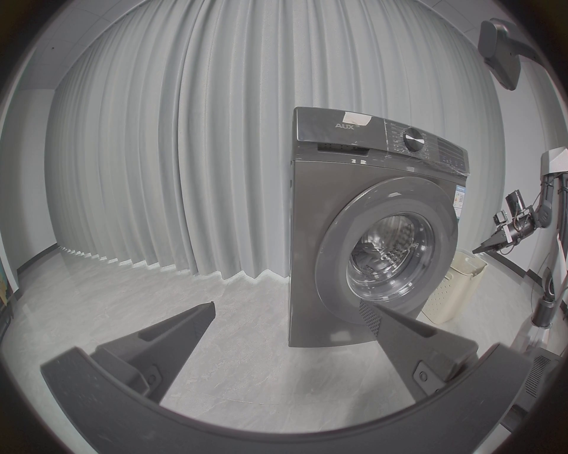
What's the z-distance of the spot at pixel column 168, row 198 from the camera? 84.4 centimeters
What distance separates the spot at pixel column 403, row 206 from the camera? 34.4 centimeters
Give an estimate of the distance between the spot at pixel column 168, row 198 and the spot at pixel column 173, row 123. 46.2 centimeters
distance camera the spot at pixel column 282, row 357 51.9 centimeters
